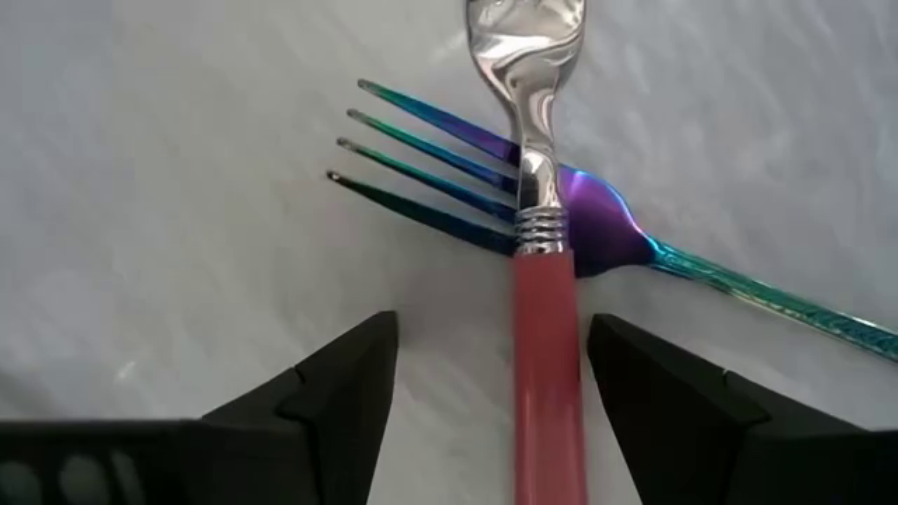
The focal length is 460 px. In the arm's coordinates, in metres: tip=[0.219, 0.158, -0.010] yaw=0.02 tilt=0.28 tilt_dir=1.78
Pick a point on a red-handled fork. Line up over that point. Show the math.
Red-handled fork: pixel (543, 349)
Going straight down, the gripper lands at: (498, 334)
Error right in the image ≈ 0.009 m
Error up in the image ≈ 0.000 m
Image right, in the arm's axes = (cos(yaw), sin(yaw)) = (cos(0.02), sin(0.02)) = (1.000, 0.020)
Image up, in the arm's axes = (-sin(yaw), cos(yaw)) = (-0.020, 1.000)
Move = error right * image right + error up * image up = 0.009 * (1.000, 0.020) + 0.000 * (-0.020, 1.000) = (0.009, 0.000) m
Target = tip + move = (0.219, 0.158) + (0.009, 0.000) = (0.228, 0.158) m
Length of the move = sqrt(0.009^2 + 0.000^2) = 0.009 m
Lined up already (within 0.02 m)? 0.009 < 0.02, so yes
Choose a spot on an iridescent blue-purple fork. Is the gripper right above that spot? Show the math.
Iridescent blue-purple fork: pixel (601, 225)
Going straight down, the gripper lands at: (498, 334)
Error right in the image ≈ 0.023 m
Error up in the image ≈ 0.027 m
Image right, in the arm's axes = (cos(yaw), sin(yaw)) = (cos(0.02), sin(0.02)) = (1.000, 0.020)
Image up, in the arm's axes = (-sin(yaw), cos(yaw)) = (-0.020, 1.000)
Move = error right * image right + error up * image up = 0.023 * (1.000, 0.020) + 0.027 * (-0.020, 1.000) = (0.022, 0.027) m
Target = tip + move = (0.219, 0.158) + (0.022, 0.027) = (0.241, 0.185) m
Length of the move = sqrt(0.022^2 + 0.027^2) = 0.035 m
Lined up (within 0.02 m)? 0.035 >= 0.02, so no
